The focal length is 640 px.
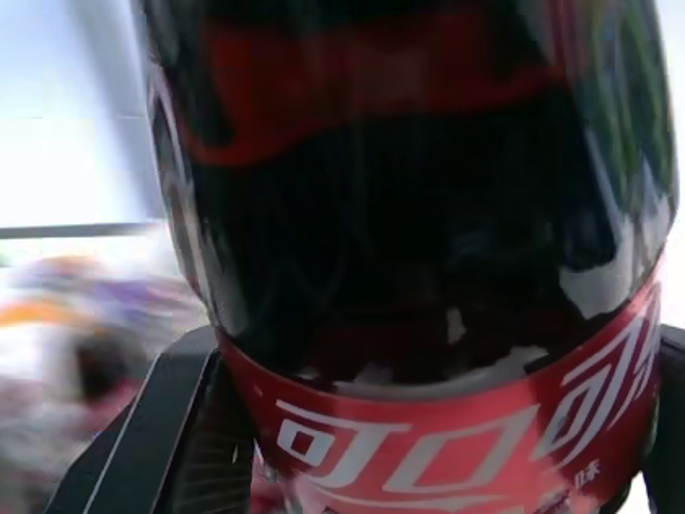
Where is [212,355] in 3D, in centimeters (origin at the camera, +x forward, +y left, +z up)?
(7.5, 1.5, -1.2)

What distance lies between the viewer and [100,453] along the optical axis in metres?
0.063

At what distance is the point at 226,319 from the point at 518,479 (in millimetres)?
33

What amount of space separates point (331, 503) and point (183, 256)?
3.0cm

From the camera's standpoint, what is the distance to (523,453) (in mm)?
61

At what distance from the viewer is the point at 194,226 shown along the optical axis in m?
0.062

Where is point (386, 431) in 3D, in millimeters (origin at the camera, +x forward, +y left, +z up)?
(59, -4, -16)

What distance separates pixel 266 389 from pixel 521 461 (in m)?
0.026

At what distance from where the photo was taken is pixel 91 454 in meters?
0.063

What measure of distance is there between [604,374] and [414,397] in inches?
0.74

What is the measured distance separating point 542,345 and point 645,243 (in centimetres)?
1.4

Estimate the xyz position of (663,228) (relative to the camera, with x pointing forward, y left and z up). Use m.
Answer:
(0.062, -0.031, 0.003)

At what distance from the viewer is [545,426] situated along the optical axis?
0.196ft

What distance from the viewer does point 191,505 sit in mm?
61

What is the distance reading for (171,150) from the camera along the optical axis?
0.063m

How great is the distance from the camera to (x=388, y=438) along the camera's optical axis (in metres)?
0.060

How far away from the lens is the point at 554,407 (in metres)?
0.059
